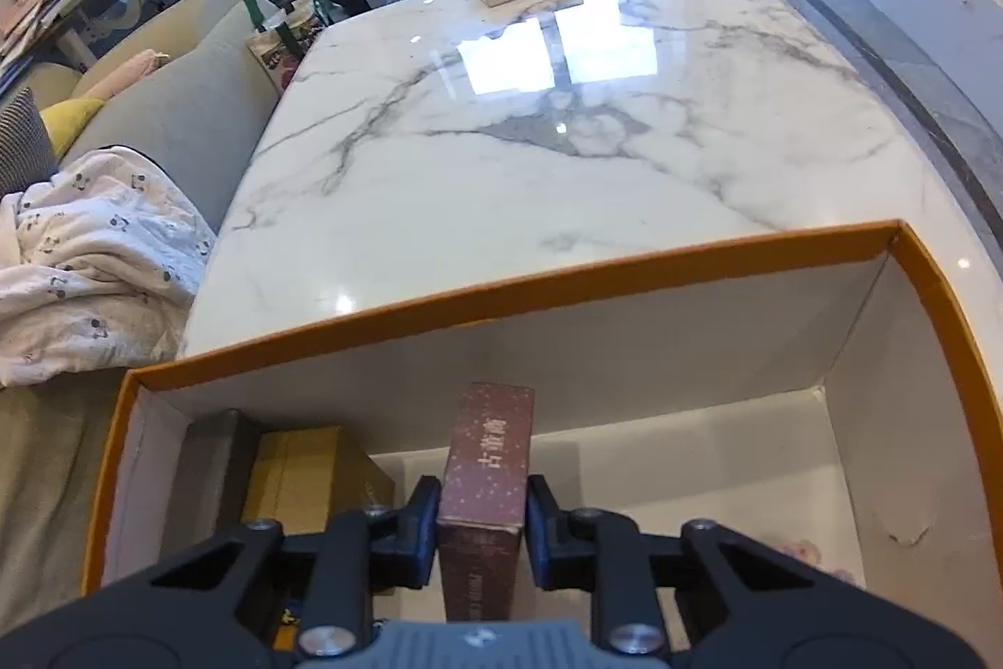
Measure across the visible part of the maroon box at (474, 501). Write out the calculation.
True size ≈ 1.8 cm
Edges: (440, 499), (524, 506)
Size in the image = √((524 − 440)² + (506 − 499)²) = 84 px
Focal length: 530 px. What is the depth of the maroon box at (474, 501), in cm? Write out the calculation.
Depth = focal length × true size / size in the image = 530 × 1.8 / 84 = 11.4 cm
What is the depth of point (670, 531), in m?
0.208
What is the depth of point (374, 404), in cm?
20.7
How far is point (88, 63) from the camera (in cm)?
116.7
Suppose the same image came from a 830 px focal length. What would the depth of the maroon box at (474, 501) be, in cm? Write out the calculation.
Depth = focal length × true size / size in the image = 830 × 1.8 / 84 = 17.8 cm
